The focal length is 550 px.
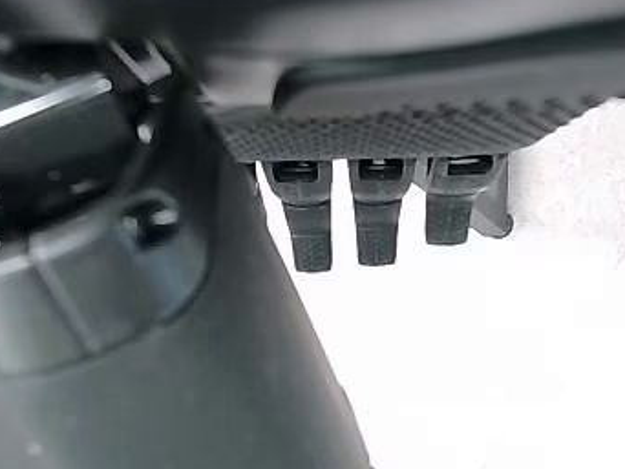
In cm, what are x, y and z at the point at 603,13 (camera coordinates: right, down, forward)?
(2.5, -1.9, 5.1)

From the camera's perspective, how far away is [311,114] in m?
0.067

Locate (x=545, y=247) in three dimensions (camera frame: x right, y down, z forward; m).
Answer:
(0.245, 0.015, 0.586)

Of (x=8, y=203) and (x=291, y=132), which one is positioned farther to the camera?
(x=291, y=132)

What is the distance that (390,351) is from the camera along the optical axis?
0.664 m

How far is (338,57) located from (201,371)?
34mm

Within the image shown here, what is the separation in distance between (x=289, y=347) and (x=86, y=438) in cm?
2.4

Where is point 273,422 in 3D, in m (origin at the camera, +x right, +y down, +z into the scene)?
(-0.005, 0.022, 0.061)

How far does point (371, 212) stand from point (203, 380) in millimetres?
109

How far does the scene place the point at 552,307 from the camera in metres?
0.560

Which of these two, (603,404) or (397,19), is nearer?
(397,19)

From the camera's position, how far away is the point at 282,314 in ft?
0.216

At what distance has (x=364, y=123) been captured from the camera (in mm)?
76

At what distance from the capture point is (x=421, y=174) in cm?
14.2

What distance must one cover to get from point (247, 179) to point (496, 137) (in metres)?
0.044

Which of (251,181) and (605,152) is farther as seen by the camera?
(605,152)

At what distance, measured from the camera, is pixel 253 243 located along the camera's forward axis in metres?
0.064

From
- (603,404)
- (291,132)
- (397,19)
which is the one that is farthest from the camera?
(603,404)

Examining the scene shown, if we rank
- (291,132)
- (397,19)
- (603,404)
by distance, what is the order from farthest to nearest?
1. (603,404)
2. (291,132)
3. (397,19)

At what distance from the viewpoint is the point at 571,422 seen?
1.685ft

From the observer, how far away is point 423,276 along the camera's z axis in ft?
2.191

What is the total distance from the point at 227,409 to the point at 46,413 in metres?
0.018

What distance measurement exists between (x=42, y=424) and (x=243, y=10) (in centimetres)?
4.3
